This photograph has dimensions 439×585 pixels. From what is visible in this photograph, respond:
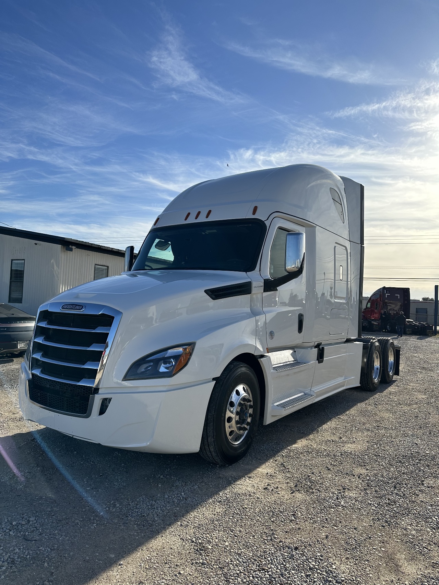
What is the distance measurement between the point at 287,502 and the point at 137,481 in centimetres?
135

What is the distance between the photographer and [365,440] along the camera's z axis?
5402mm

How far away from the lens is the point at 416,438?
5.55m

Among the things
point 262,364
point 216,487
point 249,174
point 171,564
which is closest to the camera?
point 171,564

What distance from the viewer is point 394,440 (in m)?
5.43

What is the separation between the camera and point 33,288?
16.6 metres

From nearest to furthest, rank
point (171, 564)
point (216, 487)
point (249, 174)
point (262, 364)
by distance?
point (171, 564)
point (216, 487)
point (262, 364)
point (249, 174)

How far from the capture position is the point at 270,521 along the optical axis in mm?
3342

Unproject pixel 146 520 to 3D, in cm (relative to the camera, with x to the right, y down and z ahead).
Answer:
(-55, 171, 333)

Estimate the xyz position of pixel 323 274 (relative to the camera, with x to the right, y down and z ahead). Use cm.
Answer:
(148, -26, 635)

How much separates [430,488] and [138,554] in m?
2.69

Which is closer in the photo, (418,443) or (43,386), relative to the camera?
(43,386)

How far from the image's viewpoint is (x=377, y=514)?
11.5 ft

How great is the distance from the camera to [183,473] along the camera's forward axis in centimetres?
423

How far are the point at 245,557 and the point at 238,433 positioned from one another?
5.27ft

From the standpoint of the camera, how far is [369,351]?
27.7ft

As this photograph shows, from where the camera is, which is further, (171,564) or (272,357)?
(272,357)

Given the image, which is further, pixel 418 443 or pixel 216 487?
pixel 418 443

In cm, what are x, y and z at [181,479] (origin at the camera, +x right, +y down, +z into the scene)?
(-35, 172, 409)

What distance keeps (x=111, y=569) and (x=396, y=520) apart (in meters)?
2.14

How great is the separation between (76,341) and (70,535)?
1.57m

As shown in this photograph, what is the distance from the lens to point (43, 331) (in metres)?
4.38

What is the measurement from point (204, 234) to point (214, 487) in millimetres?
2877
